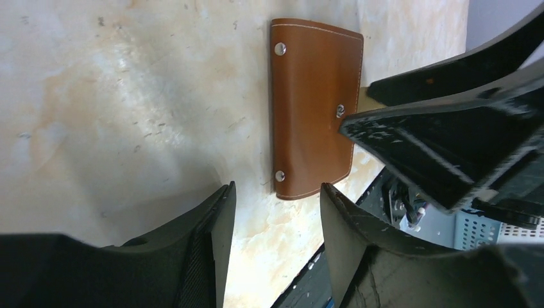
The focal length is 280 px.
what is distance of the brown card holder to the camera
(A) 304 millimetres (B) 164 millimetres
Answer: B
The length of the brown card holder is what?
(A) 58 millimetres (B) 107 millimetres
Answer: B
